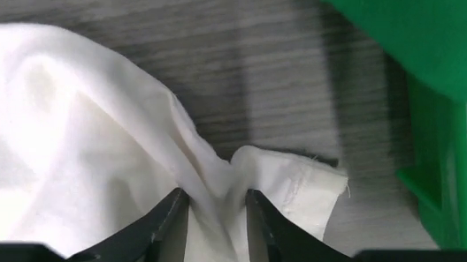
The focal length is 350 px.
(1) Would the NumPy slice img[:, :img.shape[1] // 2] include the part of the cream-white t-shirt at <52, 146>?
A. yes
B. no
Solution: A
(2) If you faced the camera, which of your ears, left or right, would be nearer to the cream-white t-shirt at <52, 146>?
A. left
B. right
Solution: B
(3) Which of the image's two halves, right or left, should you print if you want the part of the rigid green tray at <459, 182> out of the print?
A. left
B. right
Solution: A
(4) Pulling the rigid green tray at <459, 182> to centre it in the picture: is the trailing edge its right or left side?
A. right
B. left
Solution: A
